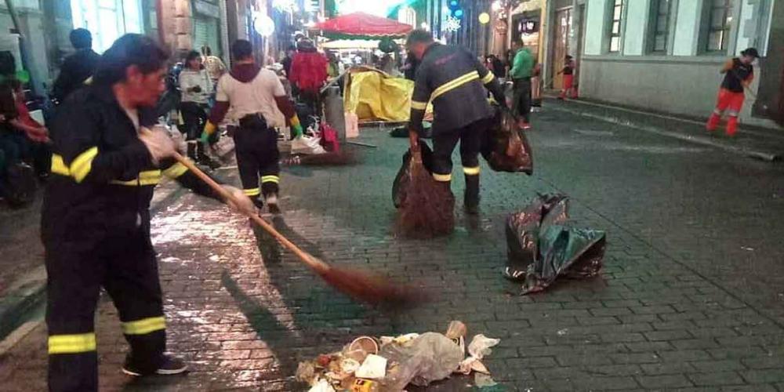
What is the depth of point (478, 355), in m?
3.600
